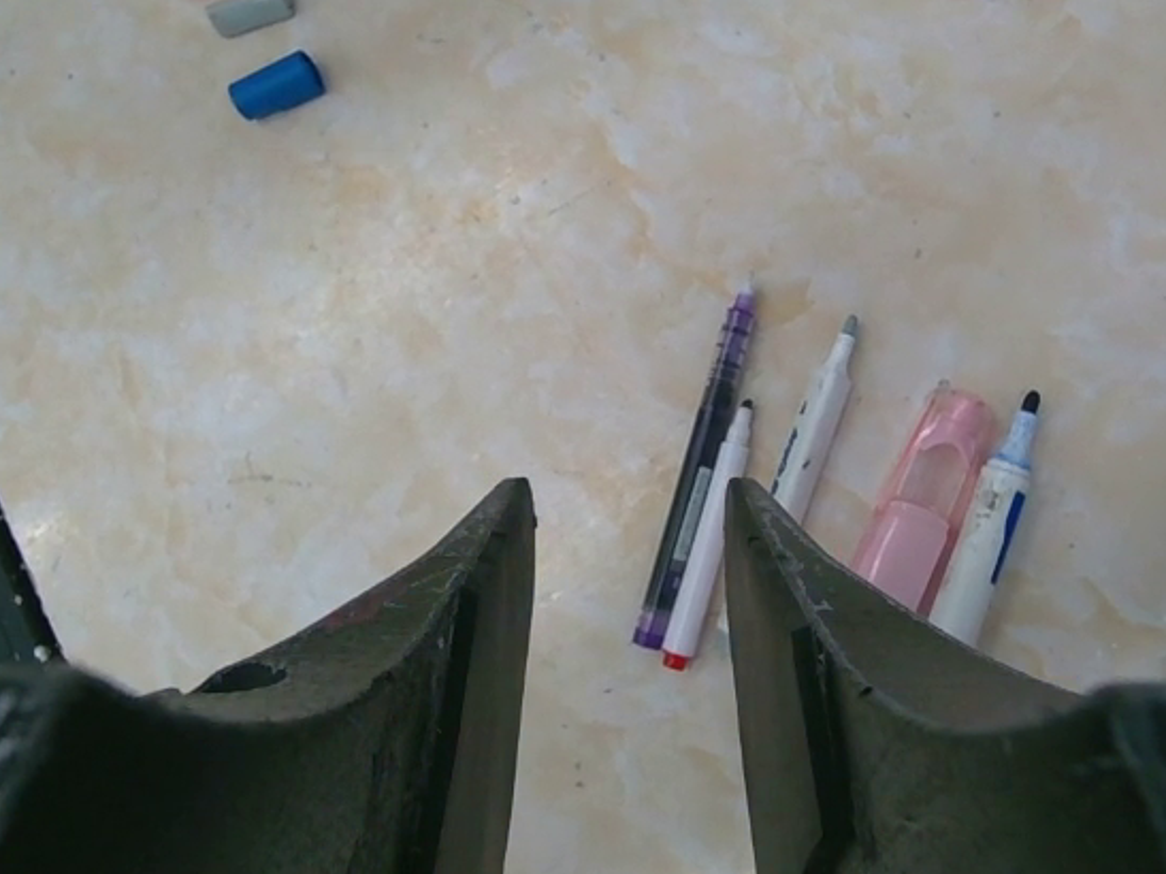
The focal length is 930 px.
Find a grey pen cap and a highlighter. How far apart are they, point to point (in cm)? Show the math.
Grey pen cap: at (261, 7), depth ≈ 35.1 cm
Highlighter: at (909, 540), depth ≈ 27.2 cm
Gap across the image ≈ 29.5 cm
Depth gap = 35.1 − 27.2 = 7.9 cm
Distance = √(gap across the image² + depth gap²) = √(29.5² + 7.9²) = 30.5 cm
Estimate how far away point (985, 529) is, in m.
0.271
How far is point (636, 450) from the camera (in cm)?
30.2
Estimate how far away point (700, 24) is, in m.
0.327
